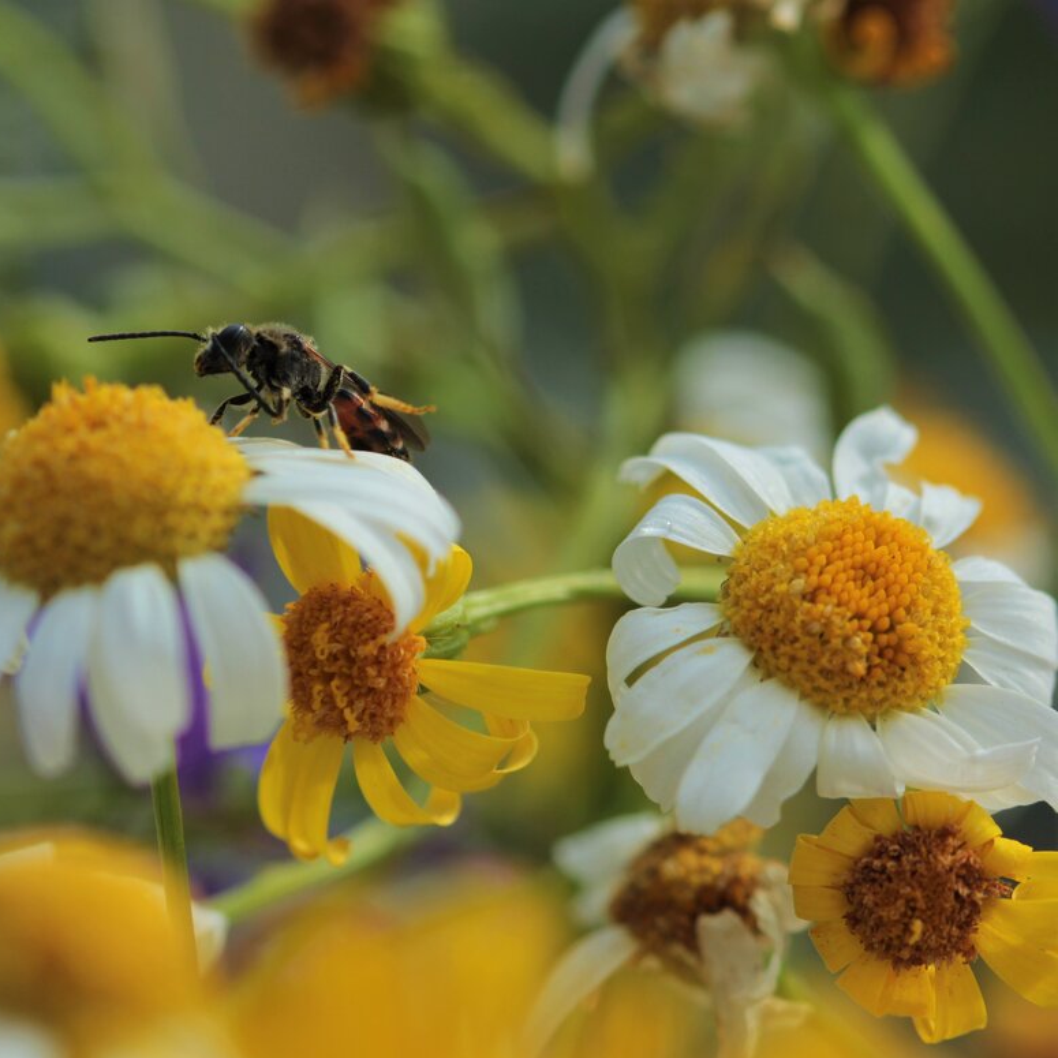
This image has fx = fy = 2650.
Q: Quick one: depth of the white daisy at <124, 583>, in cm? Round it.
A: The depth is 6 centimeters.
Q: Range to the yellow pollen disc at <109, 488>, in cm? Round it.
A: 7 centimeters or so.
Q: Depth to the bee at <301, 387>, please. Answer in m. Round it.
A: Approximately 0.08 meters.
